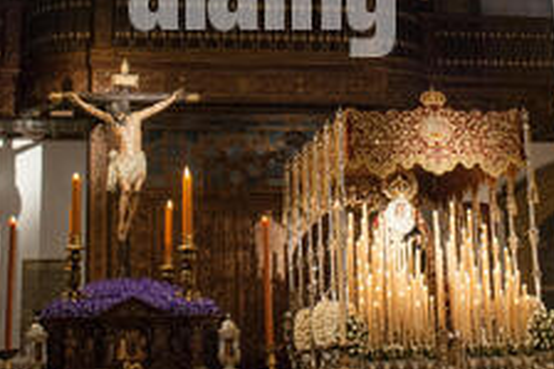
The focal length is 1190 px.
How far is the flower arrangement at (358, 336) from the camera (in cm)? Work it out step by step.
Edges: (354, 314), (354, 353)
True size ≈ 29.1 cm
Size in the image = 353 - 314 = 39 px
Depth = focal length * true size / size in the image = 1190 * 29.1 / 39 = 887.9 cm
